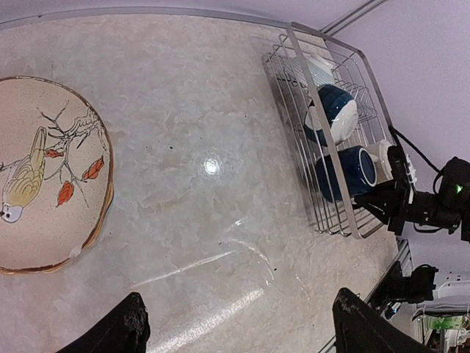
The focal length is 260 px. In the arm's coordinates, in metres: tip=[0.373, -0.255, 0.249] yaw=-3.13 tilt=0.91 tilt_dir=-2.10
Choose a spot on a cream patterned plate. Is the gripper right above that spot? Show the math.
Cream patterned plate: at (56, 152)
Where the gripper would land: (131, 268)
Error right in the image ≈ -0.101 m
Error up in the image ≈ 0.114 m
Image right, in the arm's axes = (cos(yaw), sin(yaw)) = (cos(-3.13), sin(-3.13)) = (-1.000, -0.012)
Image up, in the arm's axes = (-sin(yaw), cos(yaw)) = (0.012, -1.000)
Move = error right × image right + error up × image up = -0.101 × (-1.000, -0.012) + 0.114 × (0.012, -1.000) = (0.102, -0.113) m
Target = tip + move = (0.373, -0.255) + (0.102, -0.113) = (0.475, -0.368) m
Length of the move = √(0.102² + (-0.113)²) = 0.152 m
Lined up (within 0.02 m)? 0.152 ≥ 0.02, so no
